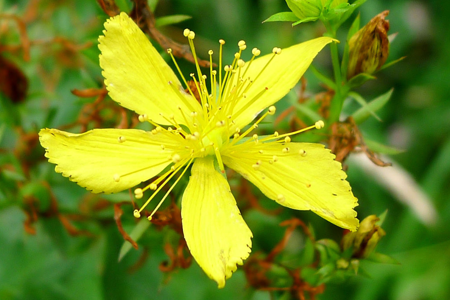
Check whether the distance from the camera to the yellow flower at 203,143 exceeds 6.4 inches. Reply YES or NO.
NO.

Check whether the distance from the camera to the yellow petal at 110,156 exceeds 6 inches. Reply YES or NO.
NO.

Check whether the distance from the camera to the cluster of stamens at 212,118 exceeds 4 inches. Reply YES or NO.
NO.

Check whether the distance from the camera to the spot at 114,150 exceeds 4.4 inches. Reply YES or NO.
NO.

